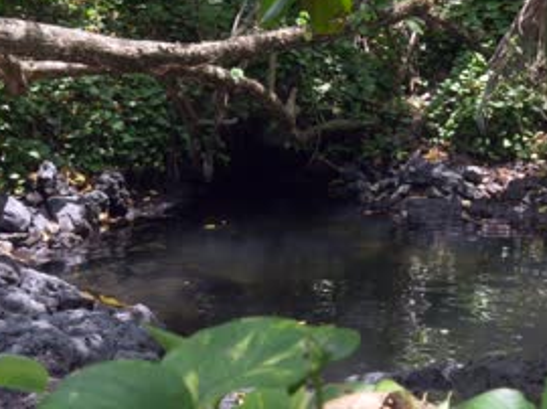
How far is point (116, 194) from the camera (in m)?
8.602
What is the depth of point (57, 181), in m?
8.156
